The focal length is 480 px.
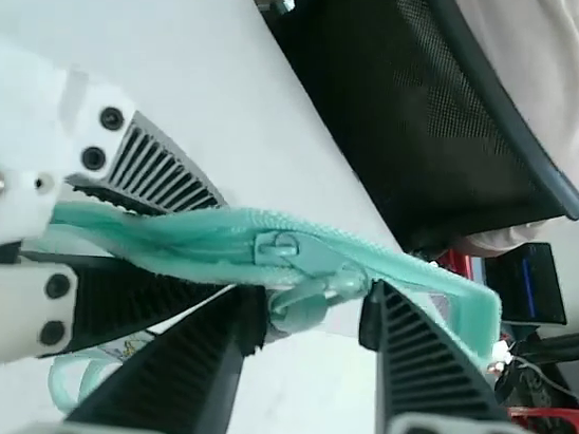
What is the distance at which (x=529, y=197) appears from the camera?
0.501 metres

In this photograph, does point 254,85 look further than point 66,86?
Yes

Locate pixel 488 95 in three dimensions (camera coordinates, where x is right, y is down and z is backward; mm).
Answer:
(191, -117, -456)

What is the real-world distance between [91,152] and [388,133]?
487mm

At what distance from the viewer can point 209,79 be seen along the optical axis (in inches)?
16.20

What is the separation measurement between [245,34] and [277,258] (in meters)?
0.395

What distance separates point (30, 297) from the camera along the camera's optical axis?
0.105 metres

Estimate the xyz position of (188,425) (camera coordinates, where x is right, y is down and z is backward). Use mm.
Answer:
(-17, 35, -79)

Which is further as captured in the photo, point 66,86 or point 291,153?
point 291,153

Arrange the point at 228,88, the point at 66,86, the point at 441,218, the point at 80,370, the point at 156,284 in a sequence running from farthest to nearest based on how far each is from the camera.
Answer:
the point at 441,218
the point at 228,88
the point at 80,370
the point at 156,284
the point at 66,86

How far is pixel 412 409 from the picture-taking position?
0.082 m

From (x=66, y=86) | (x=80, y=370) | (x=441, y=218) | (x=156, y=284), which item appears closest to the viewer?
(x=66, y=86)

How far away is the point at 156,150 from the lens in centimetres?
12.4

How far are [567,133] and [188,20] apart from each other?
382 mm

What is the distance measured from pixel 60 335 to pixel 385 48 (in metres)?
0.490

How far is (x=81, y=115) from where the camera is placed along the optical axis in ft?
0.338

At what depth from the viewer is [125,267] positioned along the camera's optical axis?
13.6 centimetres

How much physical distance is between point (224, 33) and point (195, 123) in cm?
11.6

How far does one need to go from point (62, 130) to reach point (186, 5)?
0.370 metres

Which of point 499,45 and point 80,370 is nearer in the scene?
point 80,370

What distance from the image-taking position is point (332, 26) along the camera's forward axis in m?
0.558

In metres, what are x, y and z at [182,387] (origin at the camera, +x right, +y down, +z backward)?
(-0.020, 0.031, -0.088)

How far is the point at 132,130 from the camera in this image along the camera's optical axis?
0.384 ft
